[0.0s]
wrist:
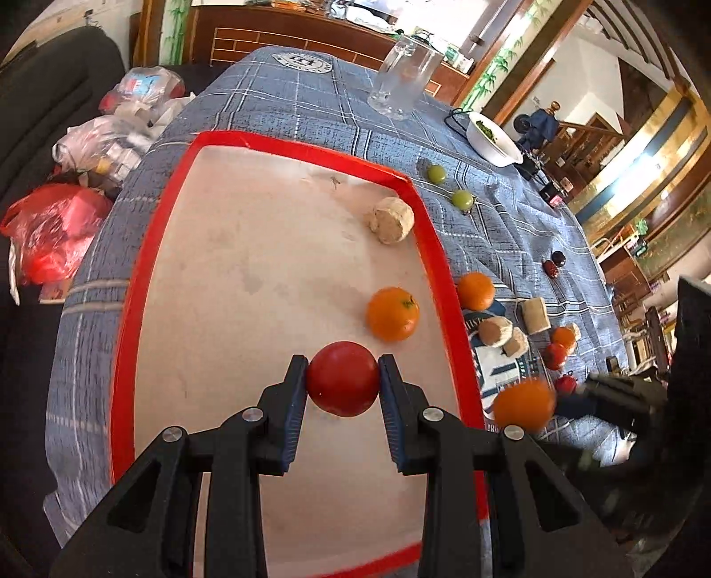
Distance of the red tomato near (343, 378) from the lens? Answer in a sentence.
From where the picture was taken, the red tomato near (343, 378) is about 104 millimeters away.
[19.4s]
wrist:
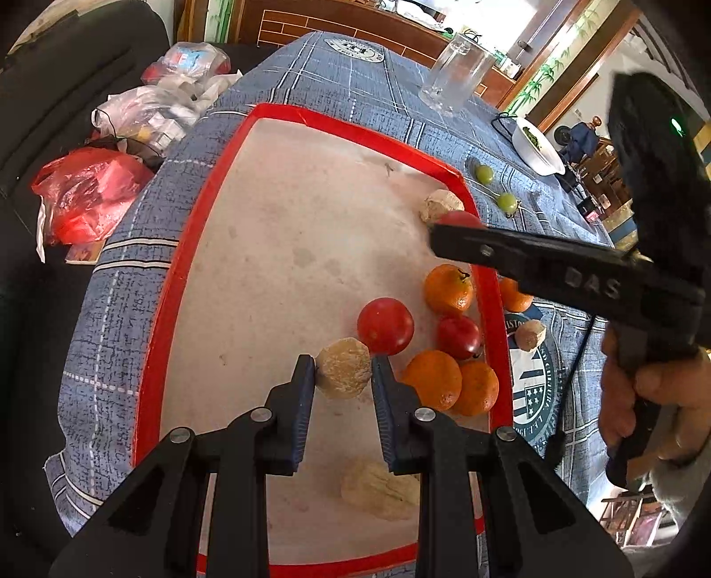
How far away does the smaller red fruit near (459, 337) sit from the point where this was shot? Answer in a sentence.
Looking through the camera, the smaller red fruit near (459, 337) is about 158 millimeters away.
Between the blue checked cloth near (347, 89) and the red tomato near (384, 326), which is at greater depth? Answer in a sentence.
Given the blue checked cloth near (347, 89) and the red tomato near (384, 326), the farther one from the lens is the blue checked cloth.
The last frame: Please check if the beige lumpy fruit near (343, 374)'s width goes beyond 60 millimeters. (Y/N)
N.
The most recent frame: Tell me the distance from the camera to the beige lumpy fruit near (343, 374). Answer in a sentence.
The distance between the lens and the beige lumpy fruit near (343, 374) is 112 millimeters.
